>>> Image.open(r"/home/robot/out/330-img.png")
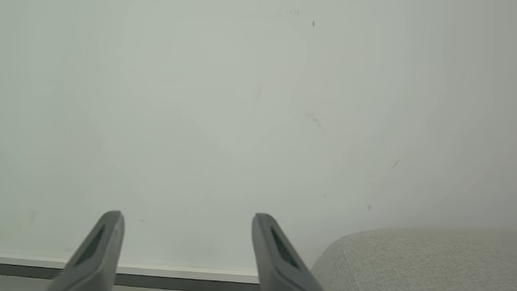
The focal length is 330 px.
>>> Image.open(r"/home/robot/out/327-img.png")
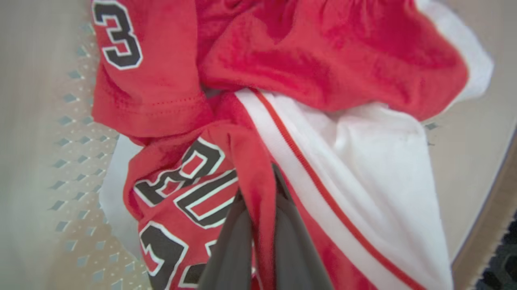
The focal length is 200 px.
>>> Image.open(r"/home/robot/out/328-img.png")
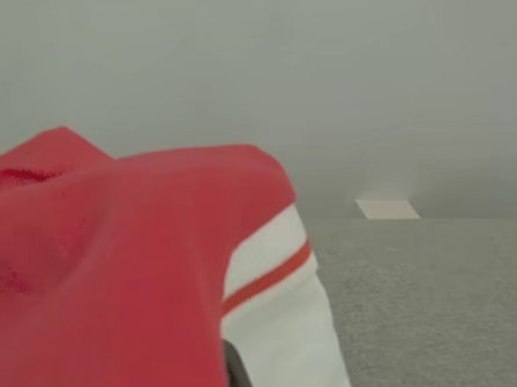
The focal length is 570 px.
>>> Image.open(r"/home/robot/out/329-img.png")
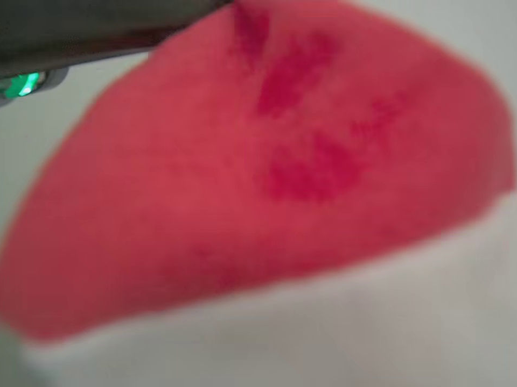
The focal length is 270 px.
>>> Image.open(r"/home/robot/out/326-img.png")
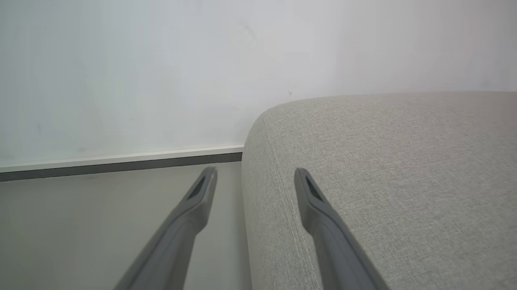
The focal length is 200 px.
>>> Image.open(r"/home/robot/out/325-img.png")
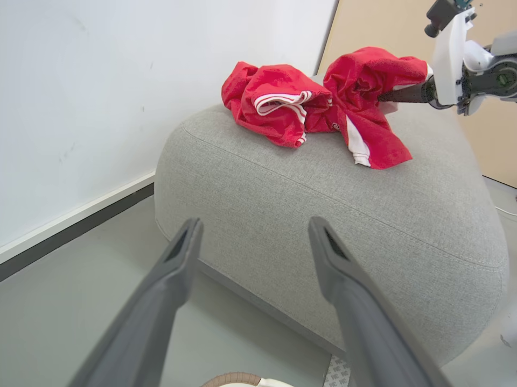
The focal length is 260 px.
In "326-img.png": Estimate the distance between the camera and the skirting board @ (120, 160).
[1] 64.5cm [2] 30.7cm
1
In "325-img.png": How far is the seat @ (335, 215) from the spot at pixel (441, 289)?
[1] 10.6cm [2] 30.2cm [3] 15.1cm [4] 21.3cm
3
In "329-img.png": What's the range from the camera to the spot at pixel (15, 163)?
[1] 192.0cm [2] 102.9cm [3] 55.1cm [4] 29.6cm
3
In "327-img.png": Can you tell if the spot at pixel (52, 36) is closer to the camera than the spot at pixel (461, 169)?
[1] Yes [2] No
1
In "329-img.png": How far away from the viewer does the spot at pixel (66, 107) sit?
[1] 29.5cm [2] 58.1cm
2
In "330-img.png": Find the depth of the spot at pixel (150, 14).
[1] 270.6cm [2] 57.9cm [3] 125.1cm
2
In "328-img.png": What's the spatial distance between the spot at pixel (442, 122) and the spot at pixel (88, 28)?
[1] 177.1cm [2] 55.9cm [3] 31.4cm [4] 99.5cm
3
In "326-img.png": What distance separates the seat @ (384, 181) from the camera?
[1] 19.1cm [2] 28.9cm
1
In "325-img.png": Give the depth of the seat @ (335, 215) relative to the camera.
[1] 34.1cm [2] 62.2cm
1
